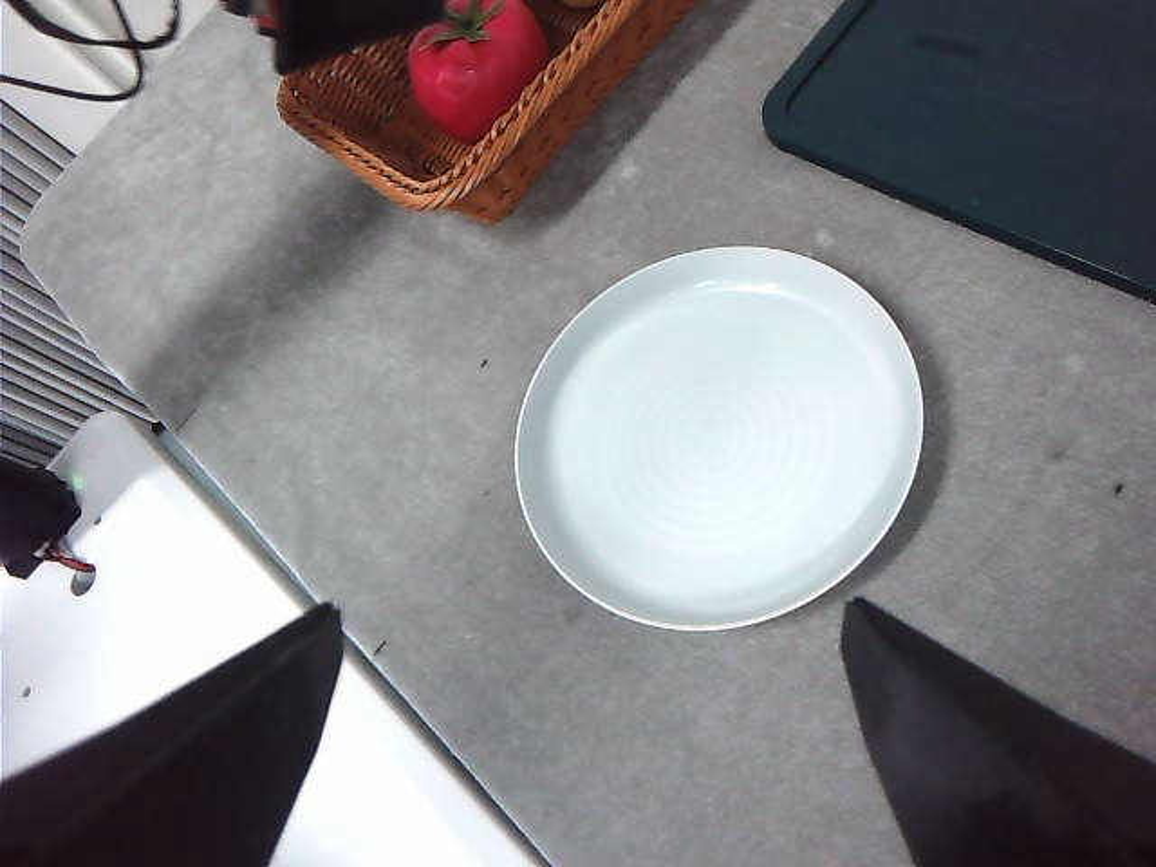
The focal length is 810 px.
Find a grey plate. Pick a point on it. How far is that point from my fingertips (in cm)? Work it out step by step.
Where the fingertips would meet: pixel (598, 626), depth: about 12.3 cm
Grey plate: pixel (717, 434), depth: about 37.7 cm
Ahead = object depth - fingertip depth = 37.7 - 12.3 = 25.4 cm
Right of the fingertips: about 5.7 cm
Down from the fingertips: about -2.8 cm
Straight-line distance = sqrt(ahead^2 + right^2 + down^2) = sqrt(25.4^2 + 5.7^2 + (-2.8)^2) = 26.2 cm
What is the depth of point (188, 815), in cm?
8.4
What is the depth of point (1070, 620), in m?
0.300
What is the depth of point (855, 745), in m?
0.311
